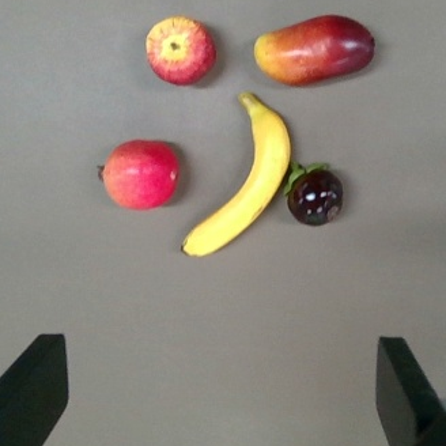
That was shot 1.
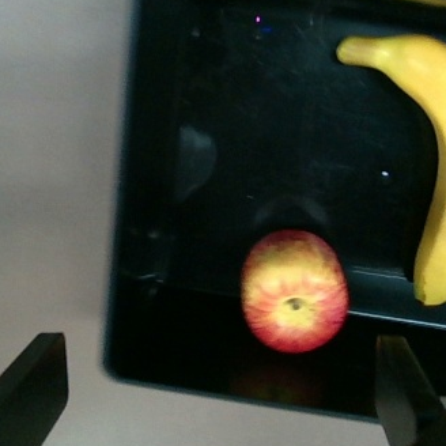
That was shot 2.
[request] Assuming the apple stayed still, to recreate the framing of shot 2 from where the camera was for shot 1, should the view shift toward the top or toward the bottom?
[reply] toward the top
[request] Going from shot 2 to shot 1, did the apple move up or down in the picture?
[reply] up
